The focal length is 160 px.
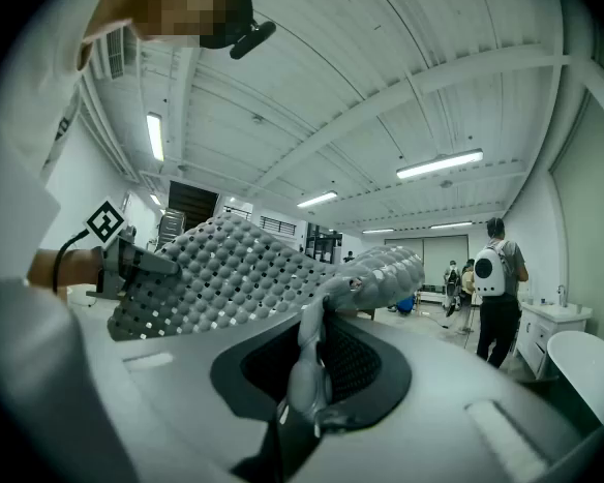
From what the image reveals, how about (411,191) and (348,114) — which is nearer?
(348,114)

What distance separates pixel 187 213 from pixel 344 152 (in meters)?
4.520

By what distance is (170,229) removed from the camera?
3128 millimetres

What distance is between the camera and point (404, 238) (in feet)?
18.195

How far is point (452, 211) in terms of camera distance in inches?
120.52

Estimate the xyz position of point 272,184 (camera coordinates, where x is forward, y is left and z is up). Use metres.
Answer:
(3.505, 0.698, 1.318)

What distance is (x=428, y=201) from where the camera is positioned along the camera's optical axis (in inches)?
117.93

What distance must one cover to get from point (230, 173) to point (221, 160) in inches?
18.18

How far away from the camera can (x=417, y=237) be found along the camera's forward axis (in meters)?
5.141

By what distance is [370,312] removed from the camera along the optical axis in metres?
2.942

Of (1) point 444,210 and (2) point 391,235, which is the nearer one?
(1) point 444,210

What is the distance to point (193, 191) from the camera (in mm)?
3794

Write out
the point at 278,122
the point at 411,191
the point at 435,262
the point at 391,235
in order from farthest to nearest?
the point at 391,235, the point at 435,262, the point at 411,191, the point at 278,122

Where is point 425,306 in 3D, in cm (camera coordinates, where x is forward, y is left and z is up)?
(408.8, -404.7, -221.0)

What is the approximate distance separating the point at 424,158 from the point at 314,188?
224.6cm

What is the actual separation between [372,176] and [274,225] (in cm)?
534.1

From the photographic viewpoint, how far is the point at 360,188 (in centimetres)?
309.9
